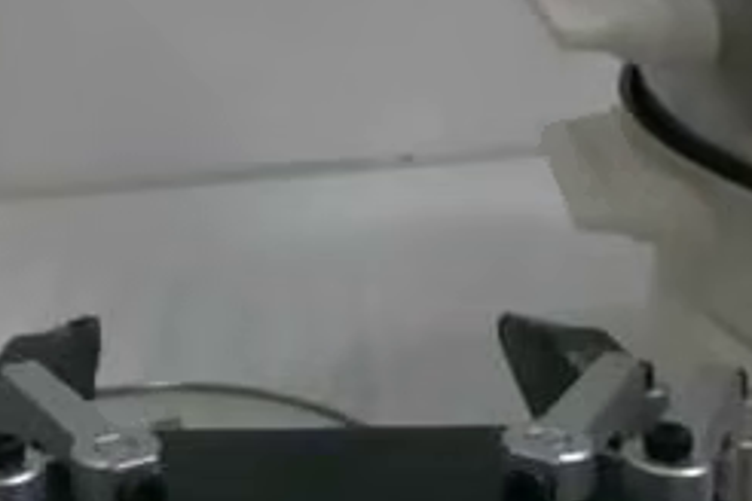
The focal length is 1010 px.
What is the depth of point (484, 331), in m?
0.501
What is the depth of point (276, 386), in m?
0.481
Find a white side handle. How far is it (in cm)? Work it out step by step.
Pixel: (619, 7)
Endpoints: (533, 6), (710, 6)
Span in the image = 710 - 533 = 177 px
Real span ≈ 5.4 cm
Distance = focal length * real span / span in the image = 1010 * 5.4 / 177 = 30.8 cm
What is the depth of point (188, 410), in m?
0.467
